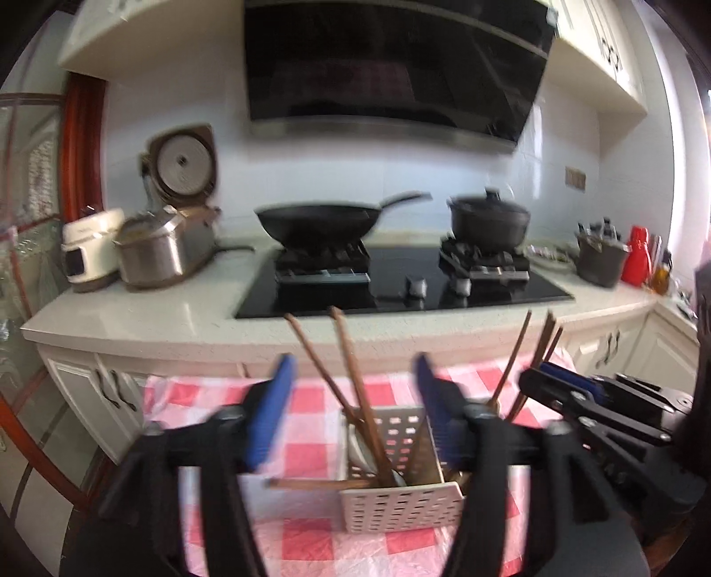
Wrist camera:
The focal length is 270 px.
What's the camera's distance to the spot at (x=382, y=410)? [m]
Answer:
0.225 m.
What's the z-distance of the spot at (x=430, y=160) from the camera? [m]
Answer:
0.873 m.
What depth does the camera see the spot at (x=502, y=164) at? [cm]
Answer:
89.7 cm.
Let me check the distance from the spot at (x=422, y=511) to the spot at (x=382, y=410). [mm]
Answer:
107 mm.
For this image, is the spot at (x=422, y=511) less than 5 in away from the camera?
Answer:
No.
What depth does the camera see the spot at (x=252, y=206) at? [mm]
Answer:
871 mm.
